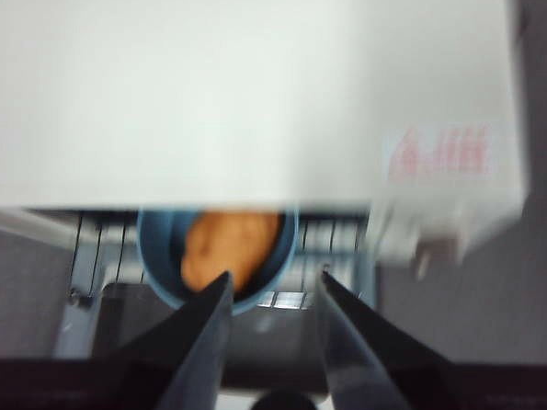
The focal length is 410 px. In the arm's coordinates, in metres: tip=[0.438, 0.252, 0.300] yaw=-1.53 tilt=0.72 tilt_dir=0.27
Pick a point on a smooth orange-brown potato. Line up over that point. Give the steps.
Smooth orange-brown potato: pixel (225, 241)
Going straight down, the gripper lands at: (305, 301)
Gap right in the image ≈ -0.062 m
Gap up in the image ≈ 0.047 m
Image right, in the arm's axes = (cos(yaw), sin(yaw)) = (cos(-1.53), sin(-1.53)) = (0.041, -0.999)
Image up, in the arm's axes = (-sin(yaw), cos(yaw)) = (0.999, 0.041)
Move = gap right · image right + gap up · image up = -0.062 · (0.041, -0.999) + 0.047 · (0.999, 0.041) = (0.044, 0.064) m
Goal = tip + move = (0.438, 0.252) + (0.044, 0.064) = (0.482, 0.316) m
Length of the move = √(0.044² + 0.064²) = 0.078 m
Lined up before moving (within 0.02 m)? 0.078 ≥ 0.02, so no
